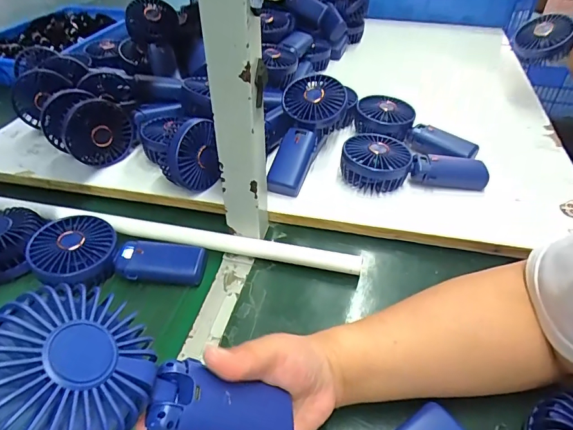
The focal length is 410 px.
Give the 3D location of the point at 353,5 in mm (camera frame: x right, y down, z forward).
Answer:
(139, -433, 851)

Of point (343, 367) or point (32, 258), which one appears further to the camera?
point (32, 258)

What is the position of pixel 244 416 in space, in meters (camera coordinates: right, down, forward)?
(-0.025, 0.121, 0.248)

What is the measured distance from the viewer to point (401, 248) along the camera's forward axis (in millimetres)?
483

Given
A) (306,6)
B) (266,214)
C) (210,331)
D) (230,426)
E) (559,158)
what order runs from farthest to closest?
1. (306,6)
2. (559,158)
3. (266,214)
4. (210,331)
5. (230,426)

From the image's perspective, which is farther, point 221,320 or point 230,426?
point 221,320

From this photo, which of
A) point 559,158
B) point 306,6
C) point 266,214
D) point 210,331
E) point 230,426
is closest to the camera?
point 230,426

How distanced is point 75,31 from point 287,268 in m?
0.818

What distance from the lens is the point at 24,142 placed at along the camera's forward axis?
1.990 ft

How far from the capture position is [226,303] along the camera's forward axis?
42.5 centimetres

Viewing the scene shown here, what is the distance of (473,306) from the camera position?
336 millimetres

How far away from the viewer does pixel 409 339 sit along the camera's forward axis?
1.044 ft

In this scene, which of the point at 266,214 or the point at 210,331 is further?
the point at 266,214

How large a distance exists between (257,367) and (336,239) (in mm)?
260

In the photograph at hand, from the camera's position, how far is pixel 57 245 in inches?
16.96

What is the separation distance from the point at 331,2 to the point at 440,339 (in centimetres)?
70.8

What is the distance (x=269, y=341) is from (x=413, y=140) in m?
0.408

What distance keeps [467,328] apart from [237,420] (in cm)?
19.2

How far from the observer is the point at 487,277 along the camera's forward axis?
366 mm

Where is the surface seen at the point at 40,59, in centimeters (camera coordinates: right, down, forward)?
(-38.8, -24.6, 65.0)

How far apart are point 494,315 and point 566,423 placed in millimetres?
86

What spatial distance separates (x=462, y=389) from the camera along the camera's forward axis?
32.9cm

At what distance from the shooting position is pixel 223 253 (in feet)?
1.542
